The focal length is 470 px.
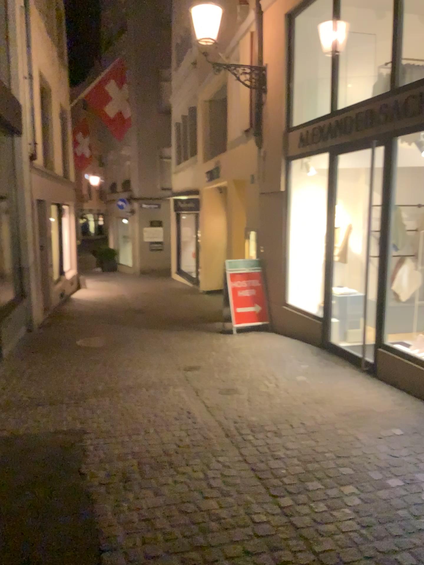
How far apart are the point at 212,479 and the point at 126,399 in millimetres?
1646

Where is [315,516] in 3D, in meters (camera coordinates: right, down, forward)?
(0.57, 1.32, 2.60)

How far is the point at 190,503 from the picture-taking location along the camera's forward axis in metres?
2.73

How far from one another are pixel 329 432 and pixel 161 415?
1395 millimetres

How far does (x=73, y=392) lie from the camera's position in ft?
15.0

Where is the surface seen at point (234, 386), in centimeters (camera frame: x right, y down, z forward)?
(23, 111, 480)

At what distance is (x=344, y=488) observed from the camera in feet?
9.44

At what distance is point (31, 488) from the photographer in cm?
290

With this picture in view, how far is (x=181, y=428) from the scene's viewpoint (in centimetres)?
379

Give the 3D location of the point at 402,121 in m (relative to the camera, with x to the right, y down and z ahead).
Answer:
(1.86, -1.51, 4.63)

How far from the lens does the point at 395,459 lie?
3.22 metres

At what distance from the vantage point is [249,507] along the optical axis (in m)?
2.69

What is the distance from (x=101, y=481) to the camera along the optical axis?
296 centimetres

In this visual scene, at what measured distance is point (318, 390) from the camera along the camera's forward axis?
15.1 ft

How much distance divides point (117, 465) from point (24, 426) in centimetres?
112
